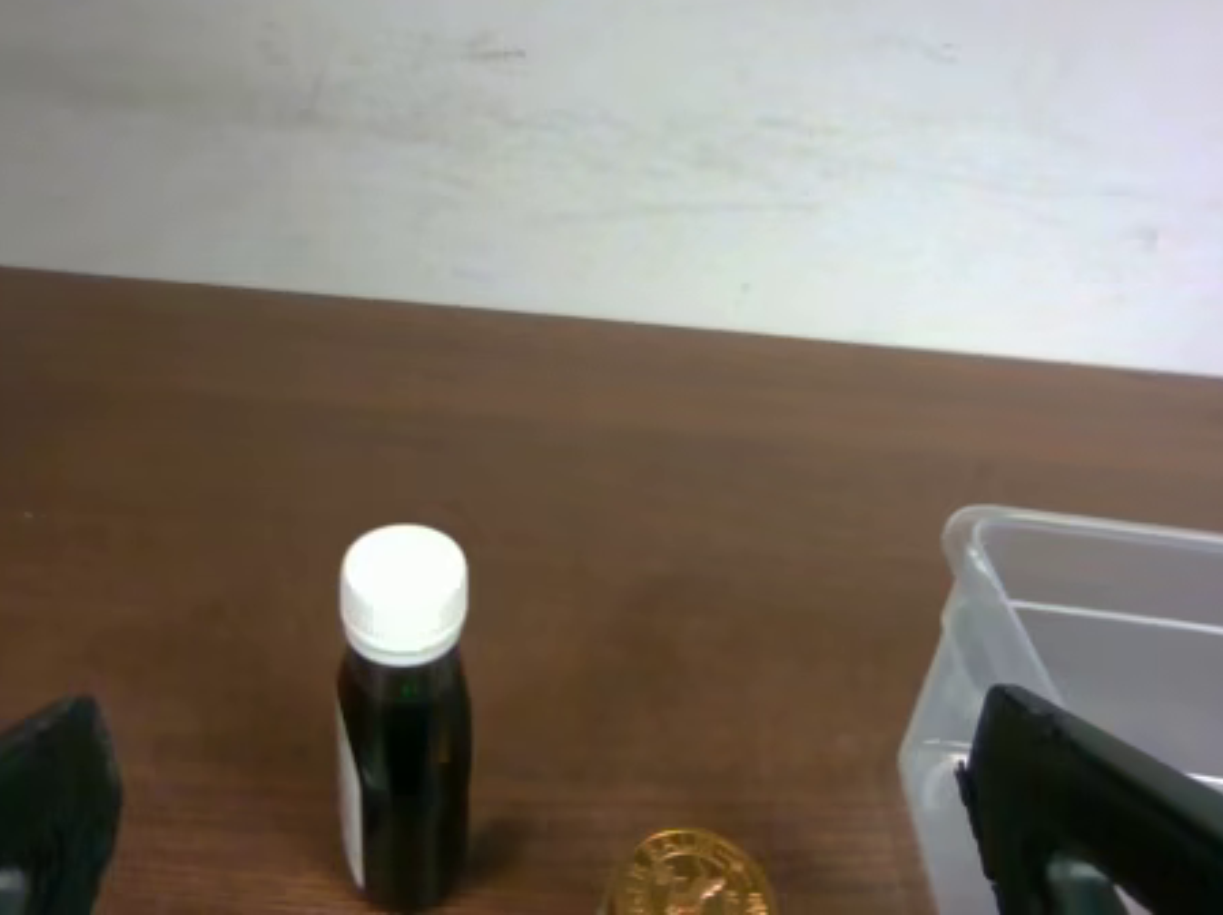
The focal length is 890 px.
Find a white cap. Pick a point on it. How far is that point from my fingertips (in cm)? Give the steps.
Where the fingertips would meet: at (541, 740), depth ≈ 9.5 cm
White cap: at (404, 592), depth ≈ 20.2 cm
Forward = object depth - fingertip depth = 20.2 - 9.5 = 10.7 cm
Right of the fingertips ≈ -3.2 cm
Down from the fingertips ≈ 0.4 cm
Straight-line distance = √(forward² + right² + down²) = √(10.7² + (-3.2)² + 0.4²) = 11.2 cm
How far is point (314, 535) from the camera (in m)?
0.391
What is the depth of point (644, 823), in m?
0.282
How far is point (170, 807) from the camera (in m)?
0.270
